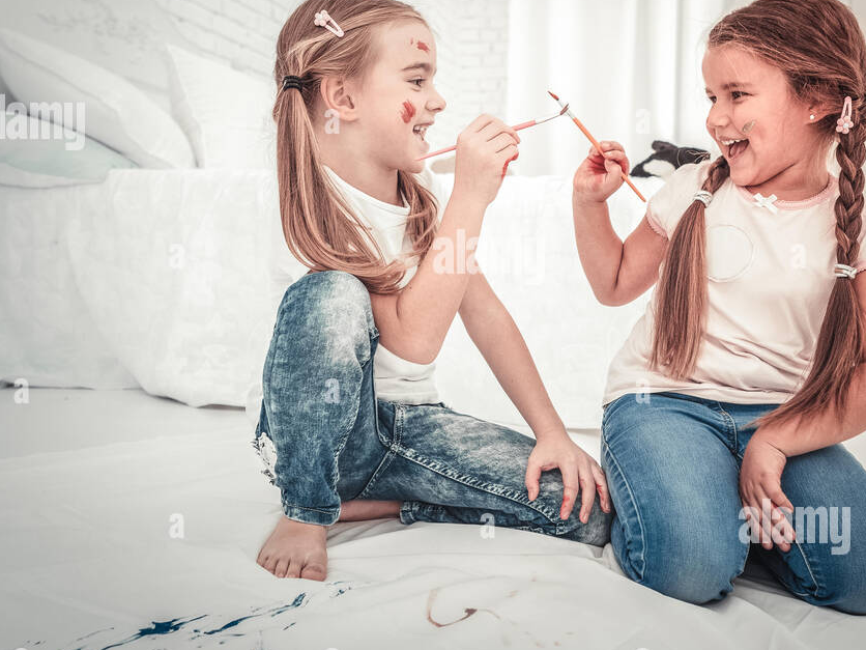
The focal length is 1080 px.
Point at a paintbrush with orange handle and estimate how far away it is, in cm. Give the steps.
Position in the image: (514, 128)
Opposite edges: (416, 160), (568, 110)
Size in pixels = √((568 − 416)² + (160 − 110)²) = 160 px
True size ≈ 18.5 cm
Depth = focal length × true size / size in pixels = 1080 × 18.5 / 160 = 124.9 cm
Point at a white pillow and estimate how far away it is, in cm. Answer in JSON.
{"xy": [7, 153], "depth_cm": 225.3}
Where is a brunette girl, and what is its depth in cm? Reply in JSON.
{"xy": [757, 326], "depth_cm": 121.6}
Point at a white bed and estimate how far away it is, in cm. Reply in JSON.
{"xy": [170, 236], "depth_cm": 222.6}
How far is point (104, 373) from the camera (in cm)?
234.6
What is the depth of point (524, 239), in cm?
202.7
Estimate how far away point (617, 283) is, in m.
1.353
